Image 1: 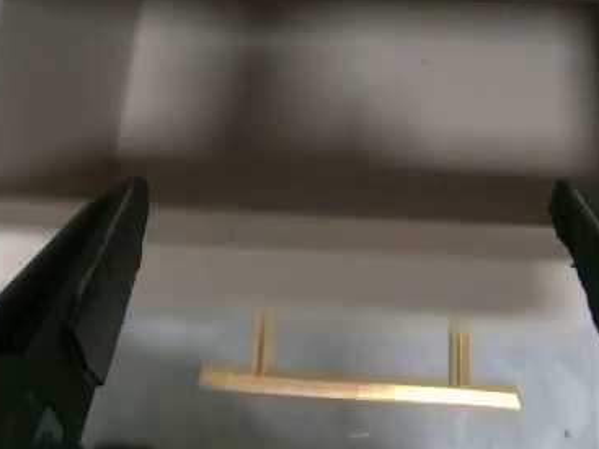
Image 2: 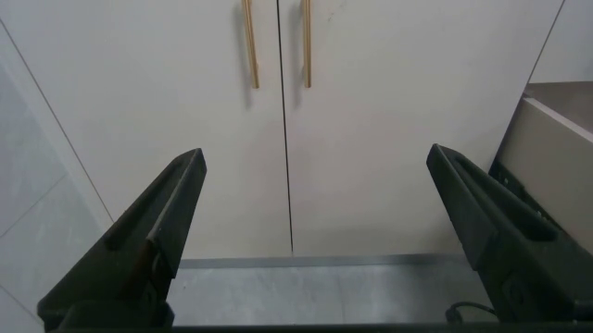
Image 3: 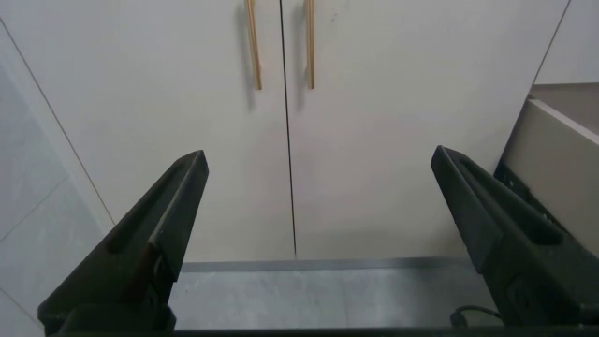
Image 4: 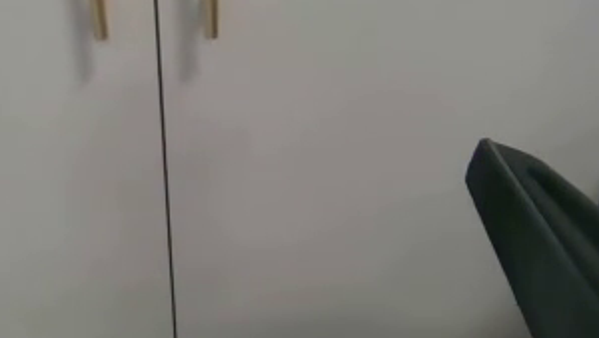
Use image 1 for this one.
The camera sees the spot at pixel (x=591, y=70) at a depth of 356 mm.
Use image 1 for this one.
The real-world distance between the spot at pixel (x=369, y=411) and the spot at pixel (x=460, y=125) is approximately 433 mm.
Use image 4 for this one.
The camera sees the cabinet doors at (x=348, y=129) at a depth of 560 mm.
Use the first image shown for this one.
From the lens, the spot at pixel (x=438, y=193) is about 358 mm away.
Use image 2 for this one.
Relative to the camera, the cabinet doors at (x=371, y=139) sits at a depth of 545 mm.
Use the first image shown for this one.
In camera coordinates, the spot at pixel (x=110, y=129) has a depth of 362 mm.
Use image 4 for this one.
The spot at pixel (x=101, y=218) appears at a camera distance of 573 mm.
